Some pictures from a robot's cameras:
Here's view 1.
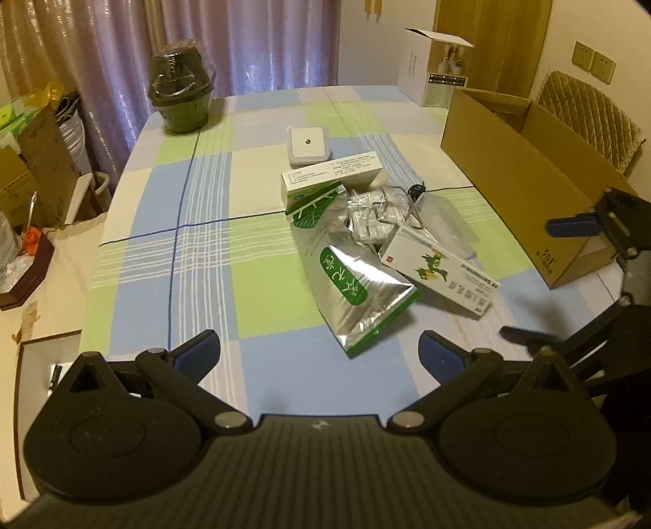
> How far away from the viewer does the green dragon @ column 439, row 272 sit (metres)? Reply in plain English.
0.269 m or so.
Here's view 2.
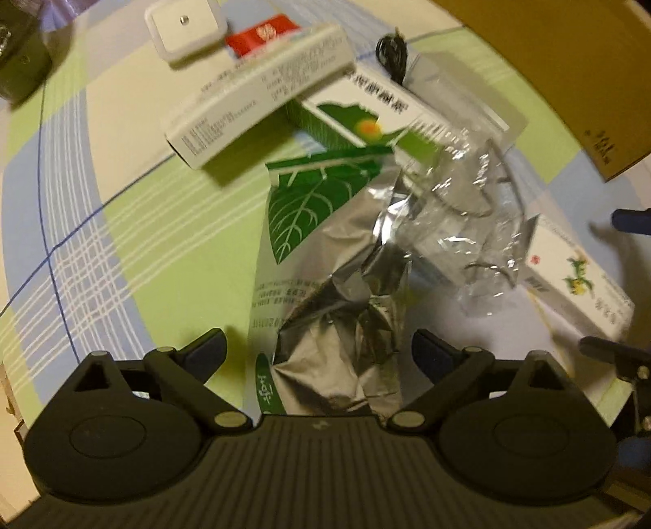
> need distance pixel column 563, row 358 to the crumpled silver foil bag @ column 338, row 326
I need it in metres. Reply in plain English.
approx 0.176 m
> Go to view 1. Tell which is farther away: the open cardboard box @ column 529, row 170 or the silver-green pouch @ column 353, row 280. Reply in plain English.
The open cardboard box.
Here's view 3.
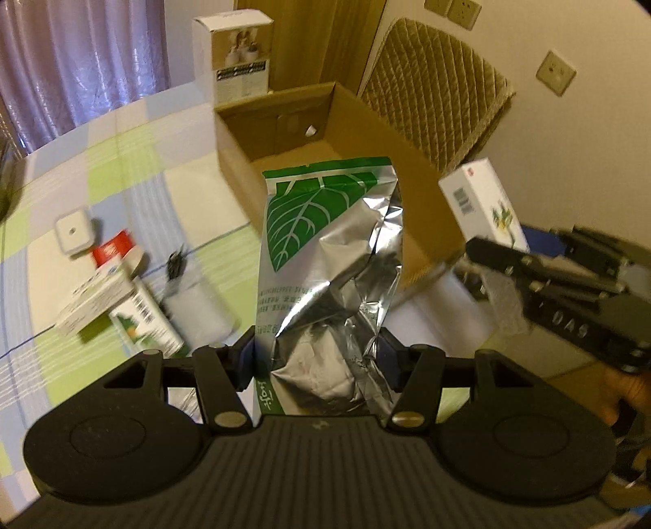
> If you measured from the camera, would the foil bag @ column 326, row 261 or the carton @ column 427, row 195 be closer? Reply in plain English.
the foil bag
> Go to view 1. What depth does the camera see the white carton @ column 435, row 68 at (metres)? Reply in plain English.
About 0.561 m from the camera.
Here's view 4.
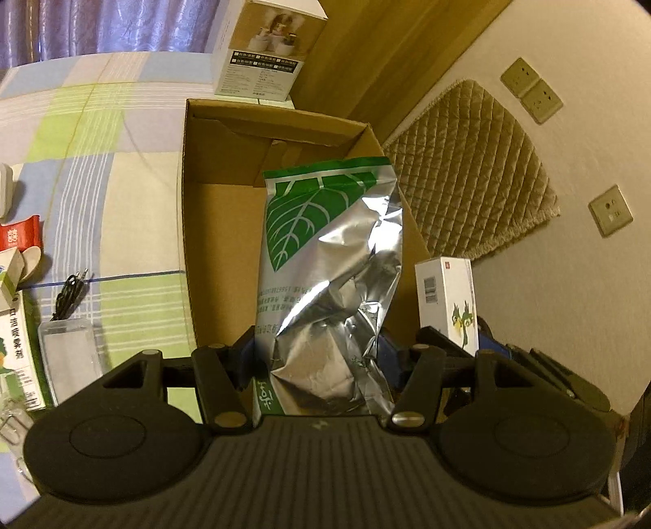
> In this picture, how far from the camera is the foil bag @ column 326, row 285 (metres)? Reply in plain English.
The foil bag @ column 326, row 285 sits about 0.121 m away.
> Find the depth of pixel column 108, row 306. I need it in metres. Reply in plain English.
Roughly 0.247 m.
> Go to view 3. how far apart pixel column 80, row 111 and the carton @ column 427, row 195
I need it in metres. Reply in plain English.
My estimate is 1.606 m.
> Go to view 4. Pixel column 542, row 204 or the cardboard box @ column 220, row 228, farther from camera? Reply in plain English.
Pixel column 542, row 204 is further.
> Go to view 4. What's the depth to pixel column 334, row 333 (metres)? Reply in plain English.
Looks like 0.121 m.
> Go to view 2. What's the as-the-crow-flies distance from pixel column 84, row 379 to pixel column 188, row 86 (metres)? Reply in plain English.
It's about 0.229 m.
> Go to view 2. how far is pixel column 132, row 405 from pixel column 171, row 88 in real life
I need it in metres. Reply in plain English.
About 0.245 m.
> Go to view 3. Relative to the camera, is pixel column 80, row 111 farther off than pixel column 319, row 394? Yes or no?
Yes.
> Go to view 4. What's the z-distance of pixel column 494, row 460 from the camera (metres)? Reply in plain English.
Somewhere near 0.042 m.
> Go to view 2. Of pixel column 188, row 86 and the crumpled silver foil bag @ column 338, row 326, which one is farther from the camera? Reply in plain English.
Pixel column 188, row 86 is the farther one.
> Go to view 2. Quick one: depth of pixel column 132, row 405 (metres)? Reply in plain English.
Approximately 0.056 m.
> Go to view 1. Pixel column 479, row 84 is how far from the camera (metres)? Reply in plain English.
It's roughly 0.773 m from the lens.
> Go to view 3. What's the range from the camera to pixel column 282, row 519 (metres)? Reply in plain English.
I'd estimate 0.034 m.
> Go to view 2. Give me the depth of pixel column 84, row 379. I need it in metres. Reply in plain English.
Close to 0.066 m.
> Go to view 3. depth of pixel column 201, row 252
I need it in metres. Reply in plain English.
0.399 m from the camera.
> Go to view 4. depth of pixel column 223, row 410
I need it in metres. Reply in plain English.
The depth is 0.064 m.
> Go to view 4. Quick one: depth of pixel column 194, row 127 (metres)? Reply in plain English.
Around 0.265 m.
